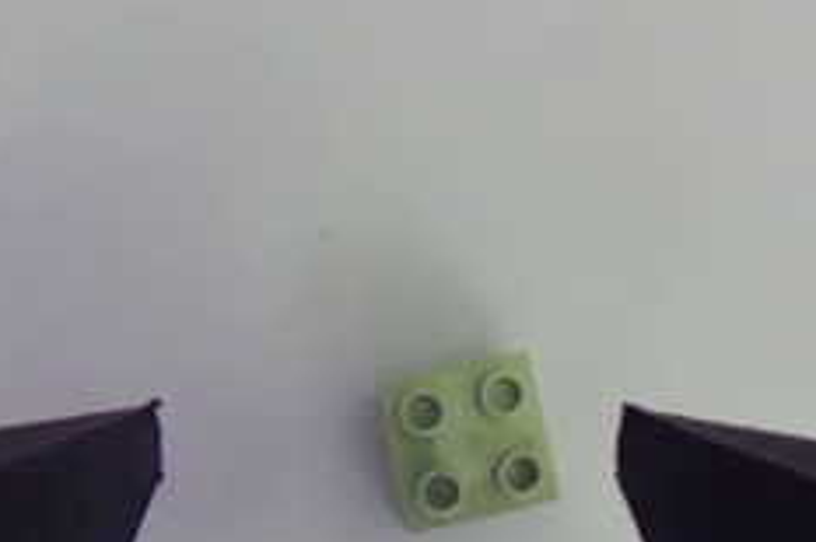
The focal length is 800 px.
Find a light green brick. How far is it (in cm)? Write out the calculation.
Position in the image: (478, 445)
Edge pixels: (391, 458), (544, 423)
Apparent size = √((544 - 391)² + (458 - 423)²) = 157 px
True size ≈ 3.2 cm
Depth = focal length · true size / apparent size = 800 · 3.2 / 157 = 16.3 cm
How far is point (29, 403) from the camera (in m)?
0.174
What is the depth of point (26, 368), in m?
0.176
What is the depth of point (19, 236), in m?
0.186
